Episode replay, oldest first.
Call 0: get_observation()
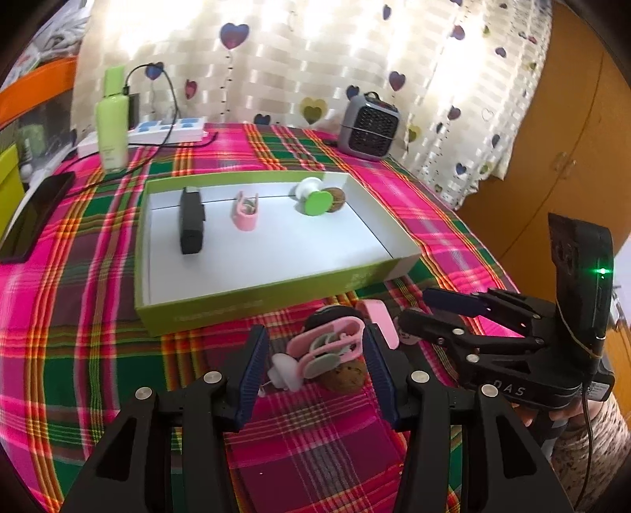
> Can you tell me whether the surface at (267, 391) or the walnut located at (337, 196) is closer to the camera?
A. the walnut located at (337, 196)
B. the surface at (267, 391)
B. the surface at (267, 391)
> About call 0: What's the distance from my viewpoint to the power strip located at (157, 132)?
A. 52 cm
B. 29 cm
B. 29 cm
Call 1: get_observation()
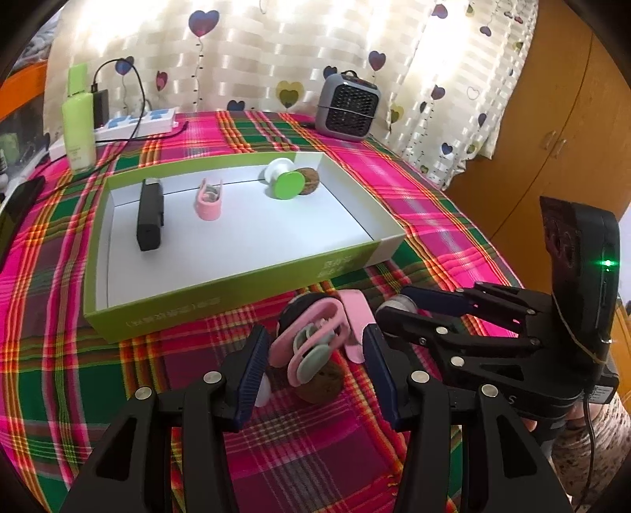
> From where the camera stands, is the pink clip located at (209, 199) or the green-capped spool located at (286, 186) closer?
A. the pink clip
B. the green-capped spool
A. the pink clip
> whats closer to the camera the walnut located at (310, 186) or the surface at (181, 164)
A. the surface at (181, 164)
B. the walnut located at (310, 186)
A. the surface at (181, 164)
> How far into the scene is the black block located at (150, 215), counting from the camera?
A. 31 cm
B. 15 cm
B. 15 cm
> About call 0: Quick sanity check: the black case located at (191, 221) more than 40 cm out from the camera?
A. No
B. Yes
A. No
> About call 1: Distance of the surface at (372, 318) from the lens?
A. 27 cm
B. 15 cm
B. 15 cm
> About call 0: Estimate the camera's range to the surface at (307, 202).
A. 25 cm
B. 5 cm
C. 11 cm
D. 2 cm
A. 25 cm
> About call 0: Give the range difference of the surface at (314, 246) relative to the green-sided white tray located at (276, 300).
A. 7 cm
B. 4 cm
A. 7 cm
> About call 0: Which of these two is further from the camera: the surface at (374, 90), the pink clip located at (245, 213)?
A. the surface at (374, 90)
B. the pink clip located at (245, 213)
A. the surface at (374, 90)
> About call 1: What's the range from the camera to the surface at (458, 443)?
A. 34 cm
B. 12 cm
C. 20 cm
B. 12 cm
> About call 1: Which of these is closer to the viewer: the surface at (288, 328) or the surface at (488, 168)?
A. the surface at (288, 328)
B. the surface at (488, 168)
A. the surface at (288, 328)
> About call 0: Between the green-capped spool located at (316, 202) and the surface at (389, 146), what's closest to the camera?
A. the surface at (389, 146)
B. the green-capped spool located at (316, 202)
B. the green-capped spool located at (316, 202)
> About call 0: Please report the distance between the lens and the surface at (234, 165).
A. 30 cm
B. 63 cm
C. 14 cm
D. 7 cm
A. 30 cm
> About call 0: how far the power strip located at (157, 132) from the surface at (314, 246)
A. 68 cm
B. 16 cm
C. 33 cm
C. 33 cm
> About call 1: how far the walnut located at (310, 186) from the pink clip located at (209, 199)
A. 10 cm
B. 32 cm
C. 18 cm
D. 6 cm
A. 10 cm
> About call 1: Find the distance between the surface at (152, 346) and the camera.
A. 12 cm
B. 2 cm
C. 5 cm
A. 12 cm
